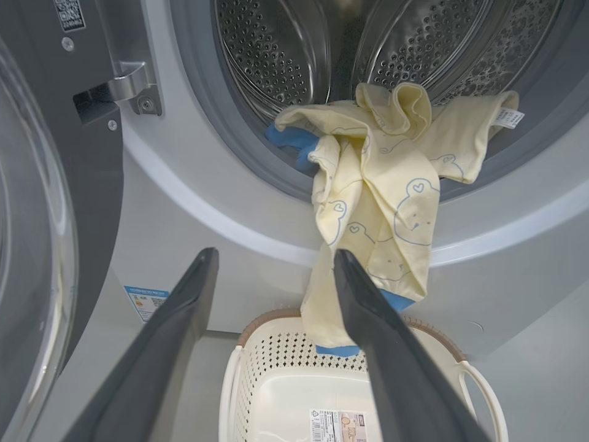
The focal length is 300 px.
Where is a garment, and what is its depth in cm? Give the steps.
Pixel: (394, 143)
Edge pixels: (393, 91), (423, 298)
Size in the image = sqrt((423 - 393)^2 + (298 - 91)^2) = 209 px
True size: about 23.8 cm
Distance from the camera = focal length * true size / size in the image = 300 * 23.8 / 209 = 34.2 cm
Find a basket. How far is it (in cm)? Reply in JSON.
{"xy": [285, 381], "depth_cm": 47.9}
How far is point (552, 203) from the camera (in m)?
0.289
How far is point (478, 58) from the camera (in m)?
0.482
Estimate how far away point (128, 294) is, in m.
0.418
